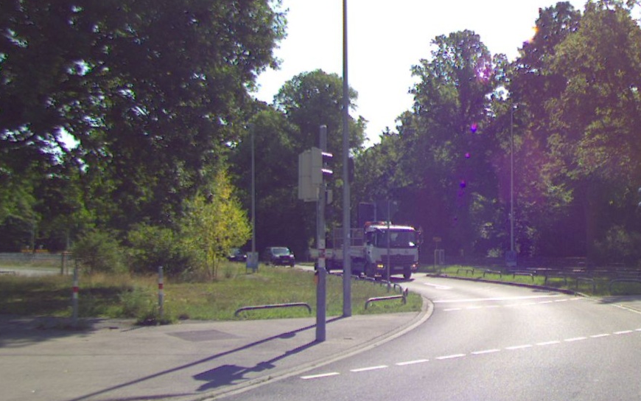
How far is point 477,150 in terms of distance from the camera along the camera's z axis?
62.0 metres

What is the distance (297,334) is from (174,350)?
248 centimetres

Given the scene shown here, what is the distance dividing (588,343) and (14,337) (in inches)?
357

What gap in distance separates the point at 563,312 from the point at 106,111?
17.7 metres

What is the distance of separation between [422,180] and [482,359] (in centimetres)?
5951

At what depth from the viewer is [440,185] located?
67360mm

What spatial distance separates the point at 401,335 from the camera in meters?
13.0

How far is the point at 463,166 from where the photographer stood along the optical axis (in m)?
62.9

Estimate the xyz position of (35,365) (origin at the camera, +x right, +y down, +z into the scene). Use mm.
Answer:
(-3495, 2008, 9841)

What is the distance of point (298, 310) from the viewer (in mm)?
16663

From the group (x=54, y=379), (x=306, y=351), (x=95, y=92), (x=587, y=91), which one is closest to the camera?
(x=54, y=379)

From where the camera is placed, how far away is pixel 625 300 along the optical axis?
18750mm

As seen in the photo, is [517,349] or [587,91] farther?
[587,91]

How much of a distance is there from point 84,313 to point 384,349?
7538 mm

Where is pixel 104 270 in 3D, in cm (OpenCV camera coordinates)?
(-880, 289, 3241)

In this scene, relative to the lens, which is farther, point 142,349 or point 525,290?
point 525,290

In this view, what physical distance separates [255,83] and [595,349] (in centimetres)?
1786

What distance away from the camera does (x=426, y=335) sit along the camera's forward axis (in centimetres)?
1298

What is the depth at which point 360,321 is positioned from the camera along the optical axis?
14934mm

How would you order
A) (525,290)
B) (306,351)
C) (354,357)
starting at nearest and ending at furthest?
(354,357) → (306,351) → (525,290)

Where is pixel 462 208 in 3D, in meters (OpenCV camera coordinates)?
(13.80, 0.75, 69.98)

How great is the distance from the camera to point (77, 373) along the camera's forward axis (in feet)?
30.5

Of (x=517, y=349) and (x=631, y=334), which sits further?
(x=631, y=334)
